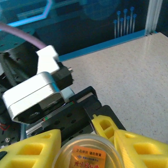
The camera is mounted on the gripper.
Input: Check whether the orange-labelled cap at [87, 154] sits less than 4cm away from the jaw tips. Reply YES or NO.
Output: YES
